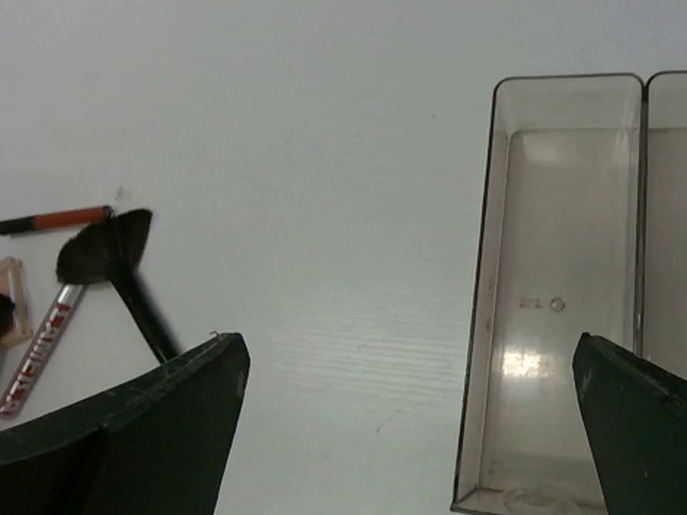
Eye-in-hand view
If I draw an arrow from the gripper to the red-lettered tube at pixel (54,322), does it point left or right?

Left.

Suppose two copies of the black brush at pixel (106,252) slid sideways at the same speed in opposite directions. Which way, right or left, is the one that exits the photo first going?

Left.

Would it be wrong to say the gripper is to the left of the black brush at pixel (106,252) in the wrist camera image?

Yes.

